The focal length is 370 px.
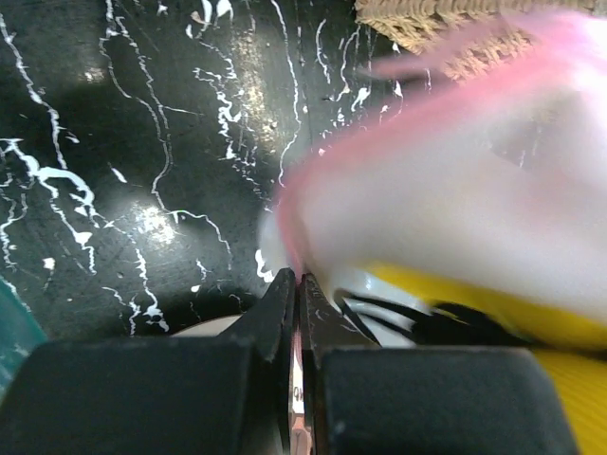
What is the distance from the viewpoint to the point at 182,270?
24.8 centimetres

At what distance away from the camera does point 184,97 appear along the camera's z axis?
0.21 metres

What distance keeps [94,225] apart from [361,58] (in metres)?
0.21

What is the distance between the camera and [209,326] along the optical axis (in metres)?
0.27

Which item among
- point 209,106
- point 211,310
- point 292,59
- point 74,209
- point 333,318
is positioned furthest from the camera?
point 211,310

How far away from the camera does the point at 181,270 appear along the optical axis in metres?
0.25

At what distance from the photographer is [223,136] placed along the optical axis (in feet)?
0.75

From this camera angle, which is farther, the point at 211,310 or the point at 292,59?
the point at 211,310

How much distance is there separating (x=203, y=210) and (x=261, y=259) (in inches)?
2.63

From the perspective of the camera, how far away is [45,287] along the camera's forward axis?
7.84 inches

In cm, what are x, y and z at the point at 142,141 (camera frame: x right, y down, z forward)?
(-8.9, -4.9, 20.1)

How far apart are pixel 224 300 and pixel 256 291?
0.094 ft

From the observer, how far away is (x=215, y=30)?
7.96 inches

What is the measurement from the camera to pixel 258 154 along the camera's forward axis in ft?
0.82

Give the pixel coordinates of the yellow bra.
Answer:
[531, 327]

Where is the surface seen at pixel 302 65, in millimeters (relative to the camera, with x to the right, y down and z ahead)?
(-2, -109, 244)

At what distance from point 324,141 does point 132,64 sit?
0.464ft

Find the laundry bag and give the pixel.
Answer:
(446, 199)
